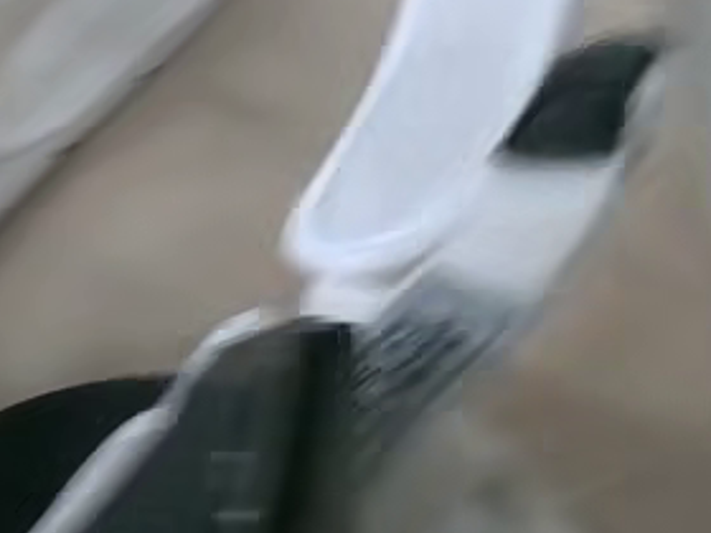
- 600 mm — is pixel (92, 92) closer than that to the camera?
- yes
- Does the camera see pixel (448, 343) from a shorter distance than pixel (118, 508)?
- no
- Given 130 mm, is pixel (3, 206) nearer the camera than that?
- no
- how far away is pixel (544, 161) from the camera in this shot
Answer in mm. Tell me briefly.
- It's roughly 127 mm from the lens.
- Which has the larger depth value, pixel (514, 191) or pixel (450, 92)? Tell me briefly.
- I think pixel (450, 92).
